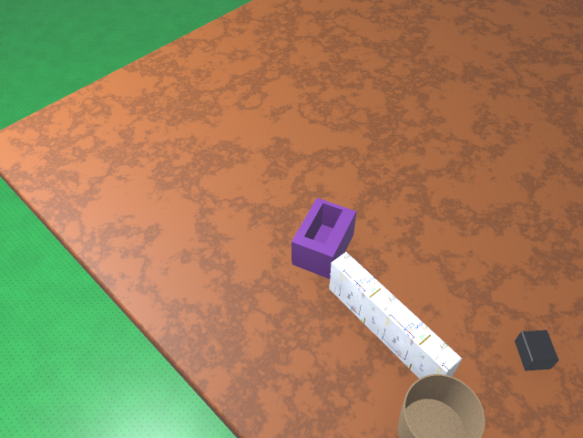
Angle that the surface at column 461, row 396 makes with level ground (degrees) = 88
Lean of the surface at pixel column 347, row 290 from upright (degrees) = 0
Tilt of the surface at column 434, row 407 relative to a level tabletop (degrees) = 0
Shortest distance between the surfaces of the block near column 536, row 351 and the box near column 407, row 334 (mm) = 83
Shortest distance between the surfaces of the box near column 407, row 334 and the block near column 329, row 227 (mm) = 8
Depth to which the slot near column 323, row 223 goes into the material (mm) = 42
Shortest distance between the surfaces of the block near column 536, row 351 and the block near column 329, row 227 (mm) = 215
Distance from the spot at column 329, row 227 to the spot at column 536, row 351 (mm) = 277
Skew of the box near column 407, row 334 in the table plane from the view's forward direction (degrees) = 39
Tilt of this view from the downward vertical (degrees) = 39
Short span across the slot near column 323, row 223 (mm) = 26
